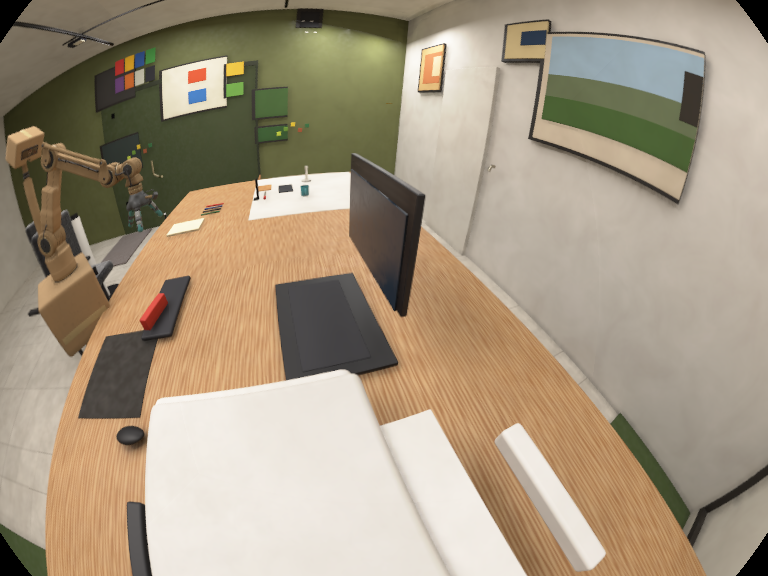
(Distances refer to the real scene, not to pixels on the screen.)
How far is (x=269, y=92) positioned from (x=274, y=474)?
13.247 ft

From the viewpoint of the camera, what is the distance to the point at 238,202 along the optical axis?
1.813 meters

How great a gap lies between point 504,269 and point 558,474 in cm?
210.9

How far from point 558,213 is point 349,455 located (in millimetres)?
2060

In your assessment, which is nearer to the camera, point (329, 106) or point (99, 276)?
point (99, 276)

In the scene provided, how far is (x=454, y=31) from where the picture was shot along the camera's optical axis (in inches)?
80.26

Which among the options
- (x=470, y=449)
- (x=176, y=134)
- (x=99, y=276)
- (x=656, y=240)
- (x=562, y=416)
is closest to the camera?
(x=470, y=449)

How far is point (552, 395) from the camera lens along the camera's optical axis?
0.690m

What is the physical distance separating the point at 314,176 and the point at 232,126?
6.063ft

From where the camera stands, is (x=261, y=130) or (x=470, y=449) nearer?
(x=470, y=449)

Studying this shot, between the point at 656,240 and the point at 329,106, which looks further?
the point at 329,106

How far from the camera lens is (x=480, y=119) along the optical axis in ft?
7.025

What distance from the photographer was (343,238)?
1.393 metres

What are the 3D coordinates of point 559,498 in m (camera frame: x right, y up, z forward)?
(0.293, -0.352, 0.295)

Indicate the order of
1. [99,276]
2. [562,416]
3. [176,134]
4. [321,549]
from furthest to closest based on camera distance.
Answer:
[176,134] > [99,276] > [562,416] > [321,549]

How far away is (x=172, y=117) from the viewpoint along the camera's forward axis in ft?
7.891

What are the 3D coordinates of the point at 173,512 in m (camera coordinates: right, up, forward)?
(-0.316, -0.337, 0.222)

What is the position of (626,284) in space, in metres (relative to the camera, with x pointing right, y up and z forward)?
(1.536, 0.022, 1.259)

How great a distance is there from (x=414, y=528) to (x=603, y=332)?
1894 millimetres

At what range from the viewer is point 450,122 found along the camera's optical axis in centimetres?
256.2

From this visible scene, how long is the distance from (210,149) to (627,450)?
183.61 inches

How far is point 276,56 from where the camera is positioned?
2.529 m

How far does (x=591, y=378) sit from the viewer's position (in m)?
1.558
